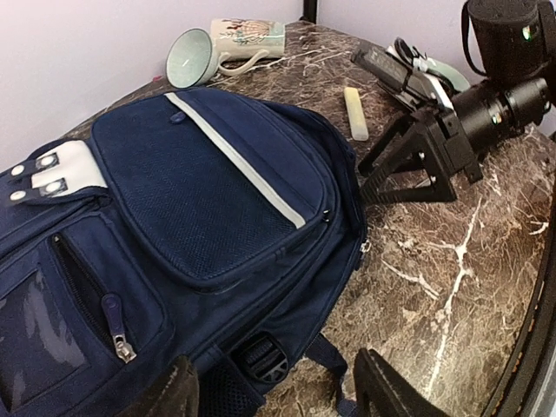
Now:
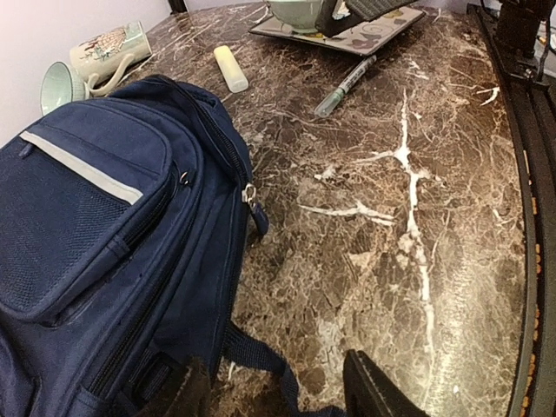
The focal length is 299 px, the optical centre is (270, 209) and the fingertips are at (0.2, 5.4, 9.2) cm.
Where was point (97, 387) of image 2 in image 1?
[225, 346]
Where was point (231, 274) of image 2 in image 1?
[336, 296]
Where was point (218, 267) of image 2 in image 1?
[330, 288]
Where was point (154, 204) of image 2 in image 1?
[308, 231]
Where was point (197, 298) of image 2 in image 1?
[304, 303]
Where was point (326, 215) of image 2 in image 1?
[397, 274]
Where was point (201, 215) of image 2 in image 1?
[327, 247]
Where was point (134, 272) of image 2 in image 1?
[275, 272]
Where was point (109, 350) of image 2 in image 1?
[244, 323]
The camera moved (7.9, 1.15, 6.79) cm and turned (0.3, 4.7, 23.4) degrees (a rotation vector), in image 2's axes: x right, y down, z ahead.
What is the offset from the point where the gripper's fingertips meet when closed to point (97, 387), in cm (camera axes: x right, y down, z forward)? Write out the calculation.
In image 1: (225, 346)
Lens distortion: too large to triangulate
Depth ≈ 11.2 cm
Right of the camera ≈ -8.5 cm
Down from the camera ≈ 8.8 cm
Offset = (right, down, depth) - fingertips = (-8.5, 8.8, 11.2) - (0.2, 5.4, 9.2) = (-8.7, 3.4, 2.0) cm
Is that point where the fingertips would close? no
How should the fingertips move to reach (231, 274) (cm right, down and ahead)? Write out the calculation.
In image 1: (336, 296)
Lens distortion: small
Corrected for the turn = (336, 296) rotated by (-0.3, -4.7, -23.4) degrees = (340, 268)
Parallax in x = 340 - 231 = 109 px
Pixels from centre = 340 - 270 = 70 px
Depth = (focal length · move right - pixels from centre · move ahead) / parallax = (299 · 7.9 - 70 · 6.79) / 109 = (2362.1 - 475.3) / 109 = 1886.8 / 109 = 17.3 cm
Right of the camera = (x - centre x) · depth / focal length = (231 - 270) · 17.3 / 299 = -2.3 cm
Down from the camera = (y - centre y) · depth / focal length = (274 - 209) · 17.3 / 299 = 3.8 cm
Offset = (right, down, depth) - fingertips = (-2.3, 3.8, 17.3) - (0.2, 5.4, 9.2) = (-2.5, -1.6, 8.1) cm
Is that point where the fingertips would close? no
